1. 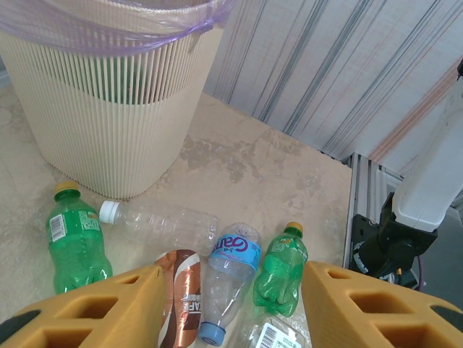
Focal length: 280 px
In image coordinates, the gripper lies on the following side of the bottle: right.
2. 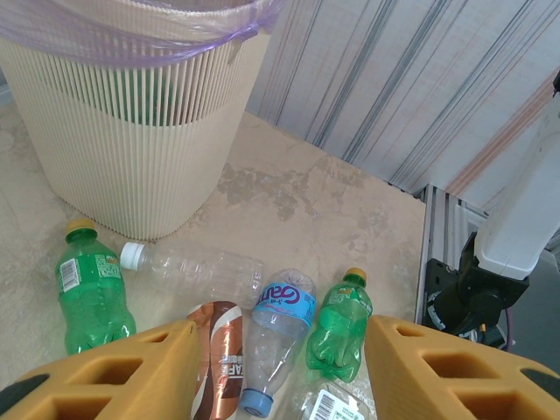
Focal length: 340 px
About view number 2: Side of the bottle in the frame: left.
